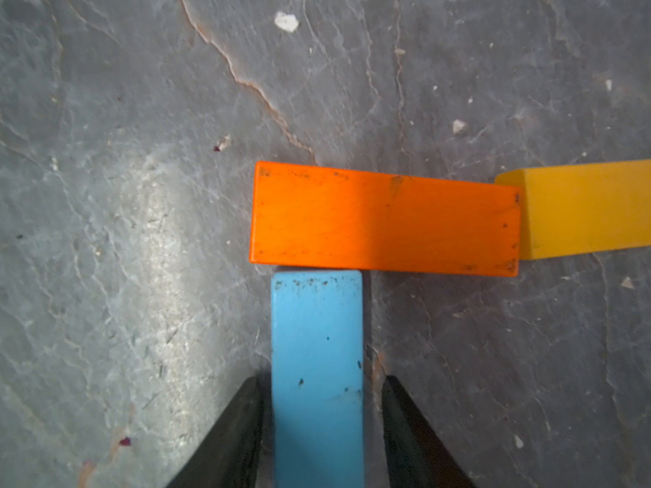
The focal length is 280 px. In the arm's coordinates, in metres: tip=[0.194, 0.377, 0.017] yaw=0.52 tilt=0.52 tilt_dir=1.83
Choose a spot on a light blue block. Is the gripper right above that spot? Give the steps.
Light blue block: pixel (317, 327)
Where the gripper would land: (324, 401)
Gap right in the picture ~ -0.004 m
Gap up in the picture ~ 0.025 m
Picture right, in the arm's axes = (cos(yaw), sin(yaw)) = (cos(0.52), sin(0.52)) = (0.868, 0.497)
Picture up, in the arm's axes = (-sin(yaw), cos(yaw)) = (-0.497, 0.868)
Move = gap right * picture right + gap up * picture up = -0.004 * (0.868, 0.497) + 0.025 * (-0.497, 0.868) = (-0.016, 0.020) m
Target = tip + move = (0.194, 0.377) + (-0.016, 0.020) = (0.178, 0.397) m
Distance to move = sqrt((-0.016)**2 + 0.020**2) = 0.026 m
Lined up (within 0.02 m)? 0.026 >= 0.02, so no
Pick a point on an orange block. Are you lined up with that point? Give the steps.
Orange block: pixel (385, 219)
Where the gripper would land: (324, 401)
Gap right in the picture ~ 0.018 m
Gap up in the picture ~ 0.057 m
Picture right, in the arm's axes = (cos(yaw), sin(yaw)) = (cos(0.52), sin(0.52)) = (0.868, 0.497)
Picture up, in the arm's axes = (-sin(yaw), cos(yaw)) = (-0.497, 0.868)
Move = gap right * picture right + gap up * picture up = 0.018 * (0.868, 0.497) + 0.057 * (-0.497, 0.868) = (-0.013, 0.058) m
Target = tip + move = (0.194, 0.377) + (-0.013, 0.058) = (0.181, 0.435) m
Distance to move = sqrt((-0.013)**2 + 0.058**2) = 0.059 m
Lined up (within 0.02 m)? 0.059 >= 0.02, so no
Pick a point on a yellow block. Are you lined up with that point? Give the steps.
Yellow block: pixel (628, 208)
Where the gripper would land: (324, 401)
Gap right in the picture ~ 0.108 m
Gap up in the picture ~ 0.062 m
Picture right, in the arm's axes = (cos(yaw), sin(yaw)) = (cos(0.52), sin(0.52)) = (0.868, 0.497)
Picture up, in the arm's axes = (-sin(yaw), cos(yaw)) = (-0.497, 0.868)
Move = gap right * picture right + gap up * picture up = 0.108 * (0.868, 0.497) + 0.062 * (-0.497, 0.868) = (0.063, 0.107) m
Target = tip + move = (0.194, 0.377) + (0.063, 0.107) = (0.257, 0.484) m
Distance to move = sqrt(0.063**2 + 0.107**2) = 0.124 m
Lined up (within 0.02 m)? 0.124 >= 0.02, so no
